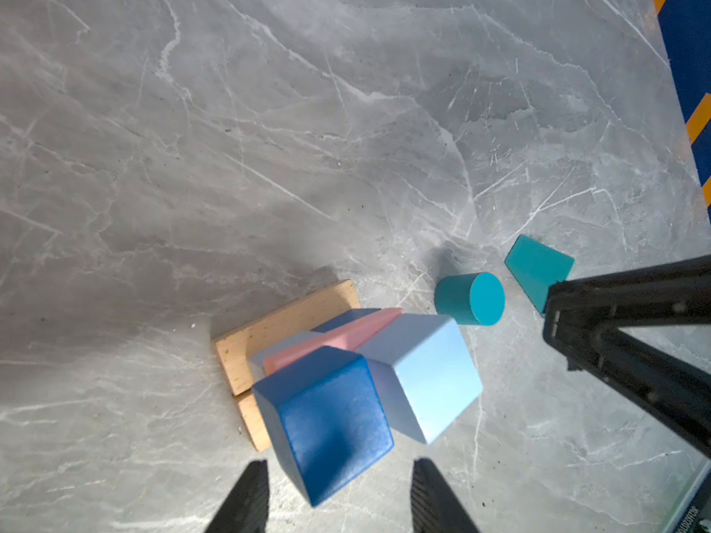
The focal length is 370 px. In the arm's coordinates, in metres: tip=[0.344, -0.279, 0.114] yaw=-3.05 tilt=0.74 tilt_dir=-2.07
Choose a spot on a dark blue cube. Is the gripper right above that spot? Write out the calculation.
Dark blue cube: at (329, 421)
Going straight down, the gripper lands at: (322, 470)
Offset right in the image ~ 0.002 m
Offset up in the image ~ 0.012 m
Image right, in the arm's axes = (cos(yaw), sin(yaw)) = (cos(-3.05), sin(-3.05)) = (-0.996, -0.091)
Image up, in the arm's axes = (-sin(yaw), cos(yaw)) = (0.091, -0.996)
Move = offset right * image right + offset up * image up = 0.002 * (-0.996, -0.091) + 0.012 * (0.091, -0.996) = (-0.001, -0.012) m
Target = tip + move = (0.344, -0.279) + (-0.001, -0.012) = (0.343, -0.291) m
Length of the move = sqrt((-0.001)**2 + (-0.012)**2) = 0.012 m
Lined up (within 0.02 m)? 0.012 < 0.02, so yes
